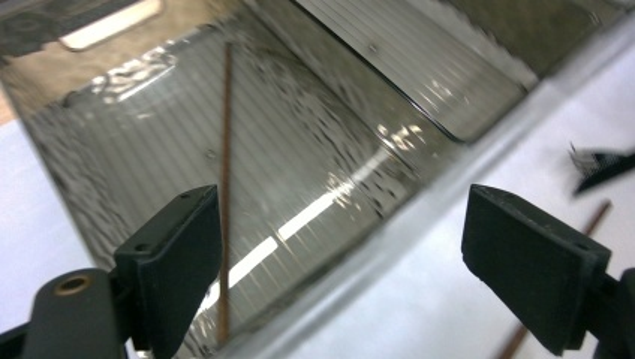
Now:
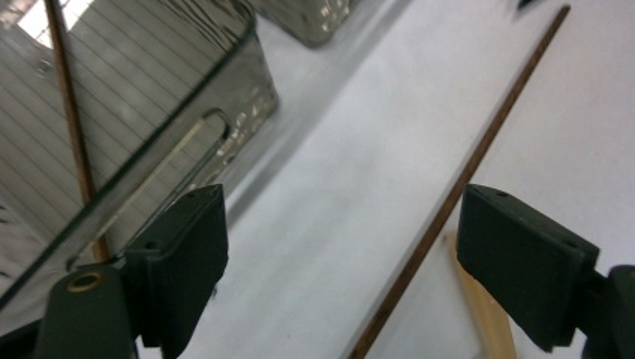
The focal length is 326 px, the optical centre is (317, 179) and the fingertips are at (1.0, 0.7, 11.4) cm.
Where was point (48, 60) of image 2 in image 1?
[214, 151]
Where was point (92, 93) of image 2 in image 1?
[241, 183]
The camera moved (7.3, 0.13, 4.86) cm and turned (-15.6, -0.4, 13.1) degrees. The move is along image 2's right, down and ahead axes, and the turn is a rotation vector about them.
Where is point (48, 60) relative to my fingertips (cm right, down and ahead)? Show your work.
Match in image 1: (214, 151)
Lens distortion: small
Without the rotation = (214, 151) rotated by (15.6, 0.4, -13.1) degrees = (197, 84)
Shift in x = 197 - 48 = 149 px
Pixels from centre = 197 - 317 = -120 px
Depth = (focal length · move right - pixels from centre · move ahead) / shift = (326 · 7.3 - (-120) · 4.86) / 149 = (2379.8 - (-583.2)) / 149 = 2963 / 149 = 19.9 cm
Right of the camera ≈ -16.6 cm
Down from the camera ≈ -7.4 cm
Offset = (right, down, depth) - fingertips = (-16.6, -7.4, 19.9) - (1.0, 0.7, 11.4) = (-17.6, -8.1, 8.5) cm
Between the fingers? no
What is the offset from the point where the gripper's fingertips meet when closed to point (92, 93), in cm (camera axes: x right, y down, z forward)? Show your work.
Match in image 1: (241, 183)
Lens distortion: small
Without the rotation = (241, 183) rotated by (15.6, 0.4, -13.1) degrees = (234, 111)
Shift in x = 234 - 92 = 142 px
Pixels from centre = 234 - 317 = -83 px
Depth = (focal length · move right - pixels from centre · move ahead) / shift = (326 · 7.3 - (-83) · 4.86) / 142 = (2379.8 - (-403.38)) / 142 = 2783.18 / 142 = 19.6 cm
Right of the camera ≈ -13.7 cm
Down from the camera ≈ -5.3 cm
Offset = (right, down, depth) - fingertips = (-13.7, -5.3, 19.6) - (1.0, 0.7, 11.4) = (-14.7, -6.0, 8.2) cm
Between the fingers? no
